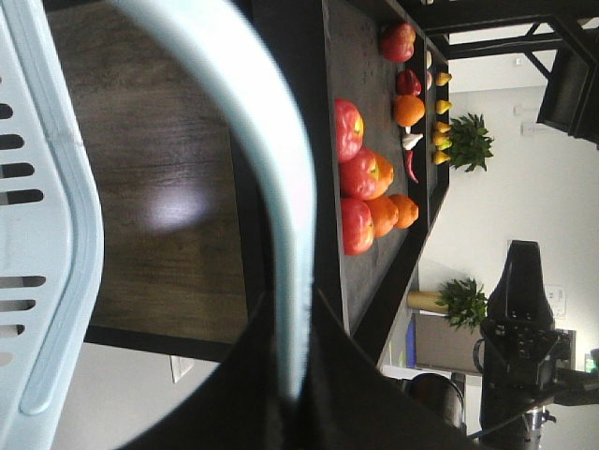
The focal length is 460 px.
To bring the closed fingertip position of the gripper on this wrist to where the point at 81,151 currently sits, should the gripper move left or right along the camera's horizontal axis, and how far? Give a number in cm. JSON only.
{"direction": "left", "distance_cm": 10.6}

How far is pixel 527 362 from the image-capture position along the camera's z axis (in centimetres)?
39.3

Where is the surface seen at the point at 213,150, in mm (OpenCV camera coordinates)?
(-119, -91, 746)

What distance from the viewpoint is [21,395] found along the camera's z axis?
21.6 cm

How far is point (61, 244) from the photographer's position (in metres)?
0.245

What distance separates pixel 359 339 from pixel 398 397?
0.952 metres

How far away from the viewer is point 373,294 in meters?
1.183

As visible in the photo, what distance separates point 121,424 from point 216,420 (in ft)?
4.859

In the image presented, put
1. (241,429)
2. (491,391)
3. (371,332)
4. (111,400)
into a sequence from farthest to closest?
(111,400) > (371,332) > (491,391) > (241,429)

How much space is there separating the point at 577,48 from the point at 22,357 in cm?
168.5

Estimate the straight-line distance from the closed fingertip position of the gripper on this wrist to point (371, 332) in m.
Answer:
0.944

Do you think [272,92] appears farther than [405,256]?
No

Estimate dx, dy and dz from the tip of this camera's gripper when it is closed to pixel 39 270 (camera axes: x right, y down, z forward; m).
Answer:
(-0.129, 0.003, 0.123)

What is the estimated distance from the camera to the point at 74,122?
23.2 cm

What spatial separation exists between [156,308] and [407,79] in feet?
3.409

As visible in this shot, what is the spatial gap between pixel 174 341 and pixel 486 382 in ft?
1.943

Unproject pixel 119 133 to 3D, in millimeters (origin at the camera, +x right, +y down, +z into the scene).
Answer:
(-295, -128, 815)

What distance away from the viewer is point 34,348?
0.229 meters

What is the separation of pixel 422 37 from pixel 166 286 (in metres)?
1.186

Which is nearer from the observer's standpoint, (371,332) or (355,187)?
(355,187)

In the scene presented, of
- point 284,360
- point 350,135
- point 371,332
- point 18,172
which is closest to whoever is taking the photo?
point 284,360

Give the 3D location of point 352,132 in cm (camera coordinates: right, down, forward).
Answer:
(9.8, -11.2, 70.1)

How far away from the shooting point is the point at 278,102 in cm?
6.6

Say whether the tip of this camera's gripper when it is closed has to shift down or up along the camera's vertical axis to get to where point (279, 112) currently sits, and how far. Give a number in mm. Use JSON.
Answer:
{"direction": "up", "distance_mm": 44}

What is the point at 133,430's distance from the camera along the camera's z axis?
138.7 cm

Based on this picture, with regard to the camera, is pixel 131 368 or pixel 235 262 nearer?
pixel 235 262

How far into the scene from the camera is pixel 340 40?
87.8cm
